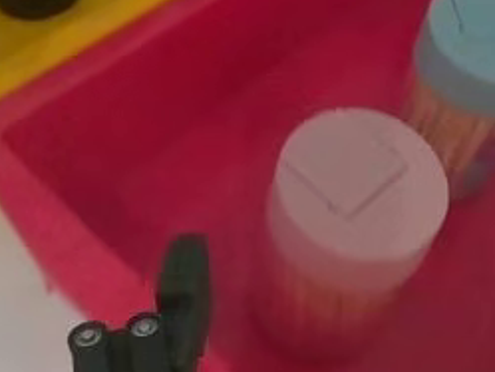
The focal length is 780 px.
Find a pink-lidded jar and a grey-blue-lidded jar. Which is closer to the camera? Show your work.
Pink-lidded jar: pixel (356, 211), depth ≈ 21.0 cm
Grey-blue-lidded jar: pixel (492, 46), depth ≈ 25.6 cm
Compare the depths: 21.0 < 25.6
Closer to the camera: pink-lidded jar
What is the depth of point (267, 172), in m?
0.30
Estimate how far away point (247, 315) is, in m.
0.27
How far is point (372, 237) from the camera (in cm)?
20.6
